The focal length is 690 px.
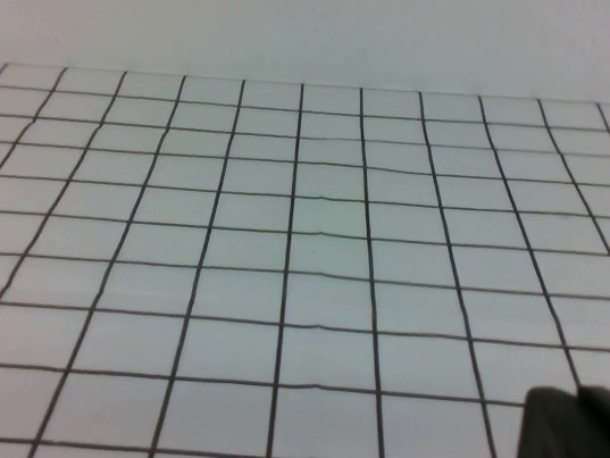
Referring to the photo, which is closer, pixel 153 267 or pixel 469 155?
pixel 153 267

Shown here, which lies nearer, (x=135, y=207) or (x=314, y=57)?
(x=135, y=207)

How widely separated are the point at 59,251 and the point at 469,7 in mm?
403

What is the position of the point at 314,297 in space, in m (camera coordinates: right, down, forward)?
(0.006, 0.043, 0.432)

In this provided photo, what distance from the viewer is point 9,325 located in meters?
0.385

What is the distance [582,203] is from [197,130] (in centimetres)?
31.5

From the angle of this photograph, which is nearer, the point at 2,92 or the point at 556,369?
the point at 556,369

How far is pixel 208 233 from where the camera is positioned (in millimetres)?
470

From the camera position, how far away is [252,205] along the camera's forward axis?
1.640 feet

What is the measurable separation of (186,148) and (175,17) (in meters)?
0.140

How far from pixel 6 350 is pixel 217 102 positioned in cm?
31.4

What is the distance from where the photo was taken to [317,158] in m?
0.560

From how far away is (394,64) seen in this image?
2.120 feet

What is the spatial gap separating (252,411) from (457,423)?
0.109 metres

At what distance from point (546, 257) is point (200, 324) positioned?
0.824 feet

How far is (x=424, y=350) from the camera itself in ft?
1.336

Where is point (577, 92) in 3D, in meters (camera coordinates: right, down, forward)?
(0.259, -0.130, 0.669)

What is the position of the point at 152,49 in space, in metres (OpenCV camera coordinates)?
(-0.139, -0.163, 0.636)

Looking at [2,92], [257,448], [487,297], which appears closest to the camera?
[257,448]

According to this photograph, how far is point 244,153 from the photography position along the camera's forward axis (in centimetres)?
55.4

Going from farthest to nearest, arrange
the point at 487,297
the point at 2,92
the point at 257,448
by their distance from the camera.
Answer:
the point at 2,92
the point at 487,297
the point at 257,448

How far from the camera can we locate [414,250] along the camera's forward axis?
48.1 centimetres

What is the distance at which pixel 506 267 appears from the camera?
478 millimetres
